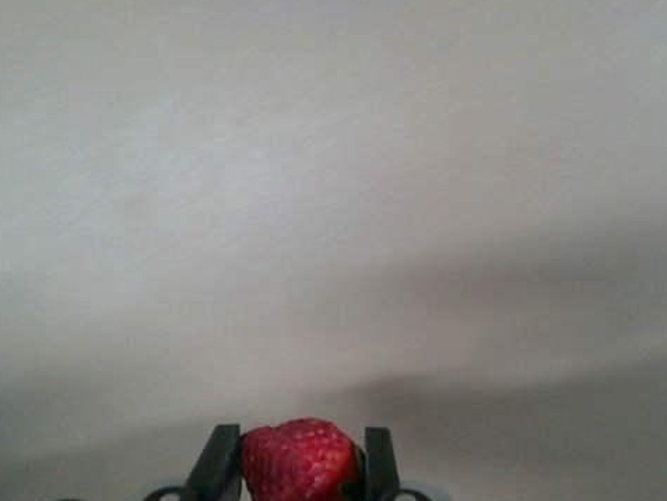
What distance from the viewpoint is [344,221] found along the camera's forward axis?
0.724ft

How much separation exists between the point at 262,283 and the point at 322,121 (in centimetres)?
7.1

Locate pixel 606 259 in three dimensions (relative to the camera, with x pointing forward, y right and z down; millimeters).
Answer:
(209, 106, 4)

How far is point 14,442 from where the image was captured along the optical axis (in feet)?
0.810

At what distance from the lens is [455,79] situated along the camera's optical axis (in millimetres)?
211

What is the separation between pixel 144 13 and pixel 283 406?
0.174m

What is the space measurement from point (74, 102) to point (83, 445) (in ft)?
0.497

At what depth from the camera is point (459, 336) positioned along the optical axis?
21.8 cm

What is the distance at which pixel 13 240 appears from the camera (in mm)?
240

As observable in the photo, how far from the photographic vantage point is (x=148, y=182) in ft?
0.754

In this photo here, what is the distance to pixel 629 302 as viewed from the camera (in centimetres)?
20.8

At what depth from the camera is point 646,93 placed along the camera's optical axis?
0.203 meters

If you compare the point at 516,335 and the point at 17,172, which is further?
the point at 17,172

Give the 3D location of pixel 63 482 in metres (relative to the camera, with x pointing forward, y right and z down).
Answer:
(0.245, -0.123, 0.106)

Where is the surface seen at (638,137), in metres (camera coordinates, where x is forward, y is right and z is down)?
(0.204, 0.116, -0.043)

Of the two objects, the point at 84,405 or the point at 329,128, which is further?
the point at 84,405

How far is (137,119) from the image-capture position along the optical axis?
229mm

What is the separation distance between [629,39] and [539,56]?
34 millimetres

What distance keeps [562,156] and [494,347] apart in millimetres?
80

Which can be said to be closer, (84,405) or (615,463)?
(615,463)

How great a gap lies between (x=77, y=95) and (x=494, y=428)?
223 millimetres
